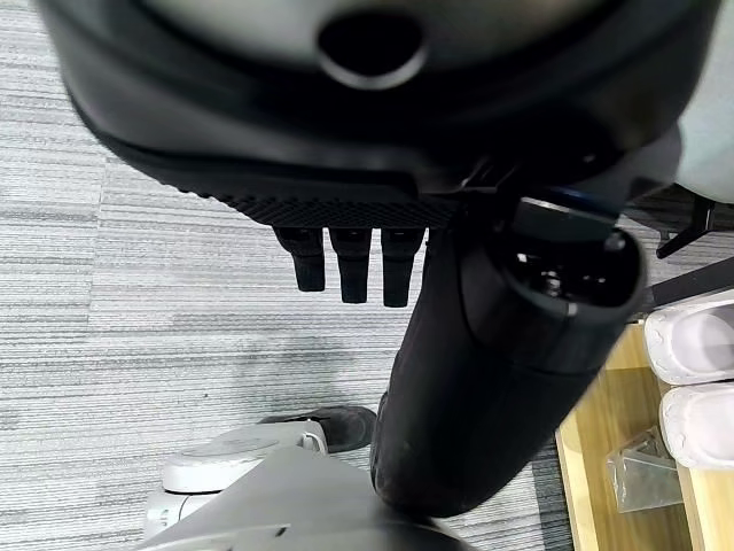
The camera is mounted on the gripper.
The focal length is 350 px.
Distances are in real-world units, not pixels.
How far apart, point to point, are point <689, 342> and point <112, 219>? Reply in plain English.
Taking depth into account, point <689, 342> and point <112, 219> are 75.5 cm apart.
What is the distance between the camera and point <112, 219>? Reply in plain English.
The camera's distance to point <112, 219> comes out to 52.9 cm.
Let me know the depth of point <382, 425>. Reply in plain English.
The picture puts point <382, 425> at a depth of 8.3 cm.
